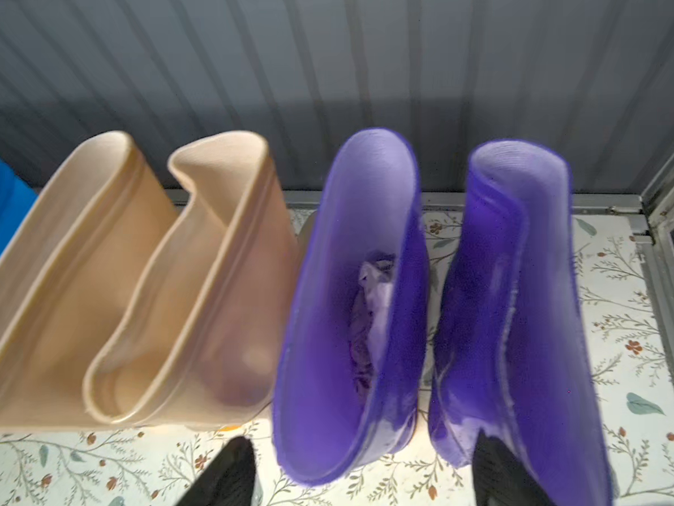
1. If the gripper wants to line up with the glossy purple rubber boot located at (x=515, y=381), which way should it move laterally?
right
2. In a straight line, is the corner beige boot located at (x=2, y=378) more than 9 centimeters from where the gripper's fingertips are?
yes
3. Would the fingertips overshoot the glossy purple rubber boot located at (x=515, y=381) if the gripper advanced 10 centimeters?
yes
